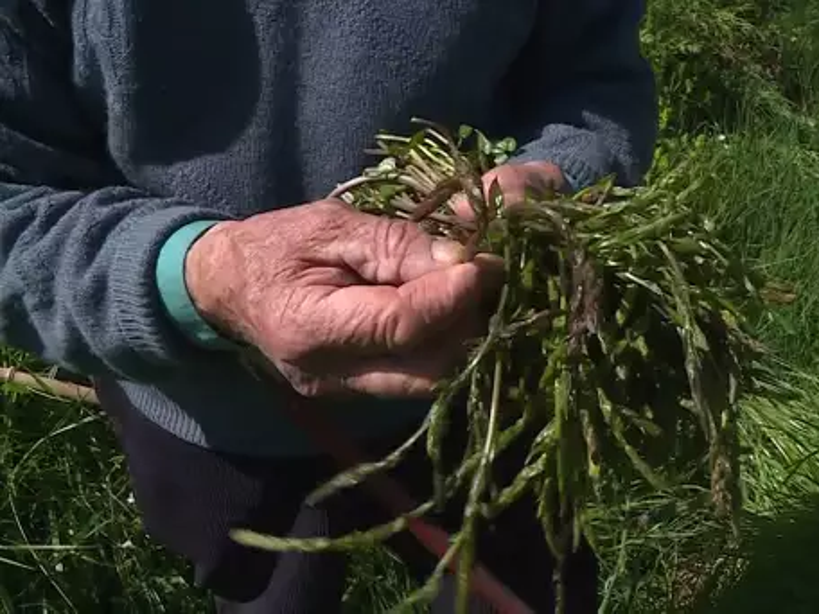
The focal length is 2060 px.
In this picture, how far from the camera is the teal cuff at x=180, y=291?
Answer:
38.3 inches
